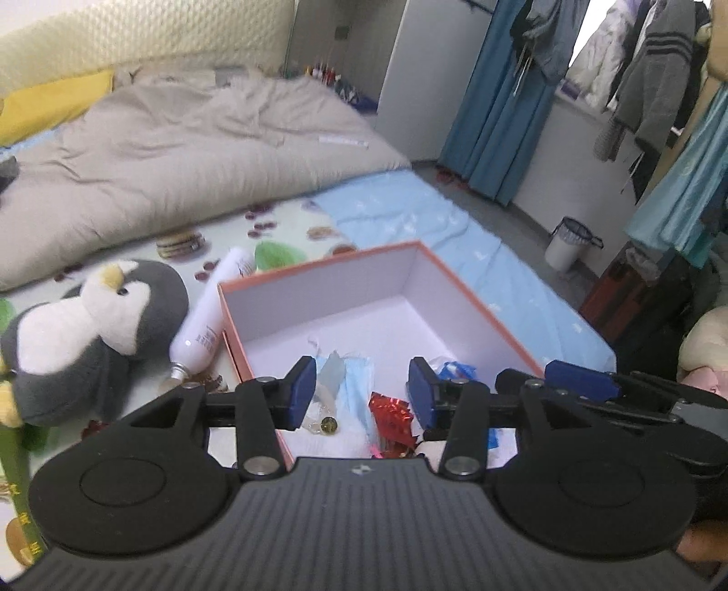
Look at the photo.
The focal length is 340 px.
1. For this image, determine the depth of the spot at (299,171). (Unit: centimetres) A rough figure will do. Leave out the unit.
72
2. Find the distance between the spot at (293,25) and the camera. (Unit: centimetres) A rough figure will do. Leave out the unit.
146
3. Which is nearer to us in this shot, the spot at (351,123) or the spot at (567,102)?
spot at (351,123)
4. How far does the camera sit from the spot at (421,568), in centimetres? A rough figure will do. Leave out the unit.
4
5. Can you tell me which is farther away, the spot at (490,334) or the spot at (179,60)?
spot at (179,60)
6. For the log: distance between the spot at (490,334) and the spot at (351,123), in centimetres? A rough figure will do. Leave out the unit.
92
